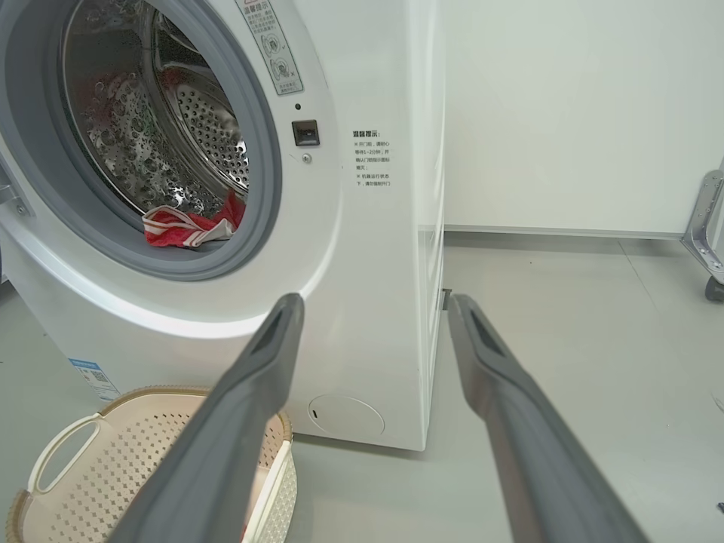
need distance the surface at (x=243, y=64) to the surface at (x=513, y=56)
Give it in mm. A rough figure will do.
Around 652 millimeters
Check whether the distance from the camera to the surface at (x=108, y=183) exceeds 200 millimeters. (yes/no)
Yes
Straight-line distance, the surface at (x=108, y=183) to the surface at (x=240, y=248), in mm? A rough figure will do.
Around 262 millimeters
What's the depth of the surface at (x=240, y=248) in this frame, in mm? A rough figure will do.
Around 409 millimeters
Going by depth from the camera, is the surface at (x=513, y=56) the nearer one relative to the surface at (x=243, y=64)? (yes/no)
No
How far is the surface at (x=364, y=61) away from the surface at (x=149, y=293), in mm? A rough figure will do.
Around 396 millimeters
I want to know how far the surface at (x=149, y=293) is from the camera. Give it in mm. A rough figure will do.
Around 488 millimeters
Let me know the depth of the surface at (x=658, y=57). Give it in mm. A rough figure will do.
Around 703 millimeters
